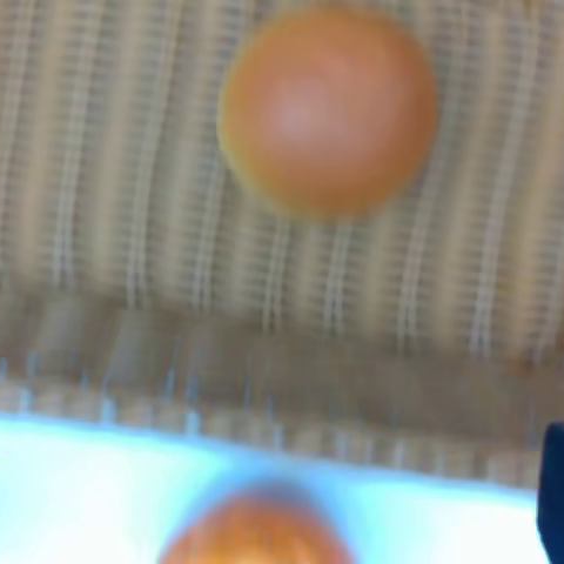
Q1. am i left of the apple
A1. yes

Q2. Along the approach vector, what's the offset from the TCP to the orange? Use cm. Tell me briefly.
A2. 8.1 cm.

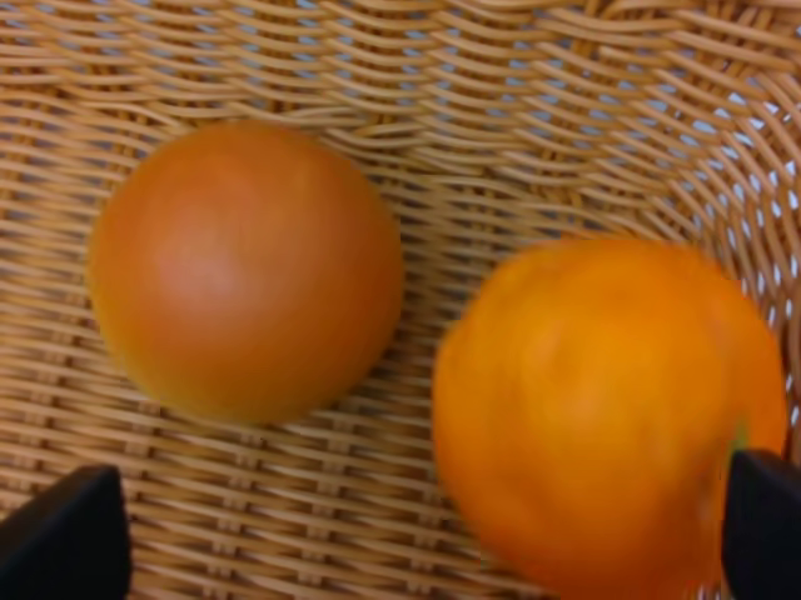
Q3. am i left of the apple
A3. no

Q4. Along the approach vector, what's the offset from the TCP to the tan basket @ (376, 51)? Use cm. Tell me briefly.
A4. 10.1 cm.

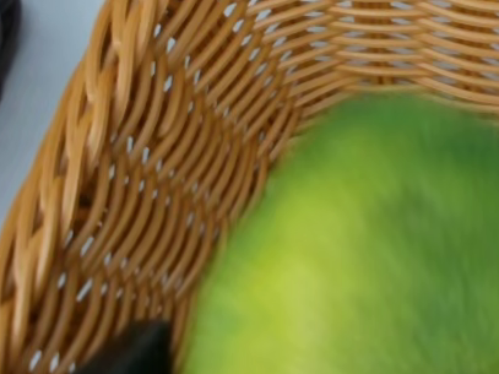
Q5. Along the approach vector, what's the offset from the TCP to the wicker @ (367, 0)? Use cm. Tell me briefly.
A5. 9.7 cm.

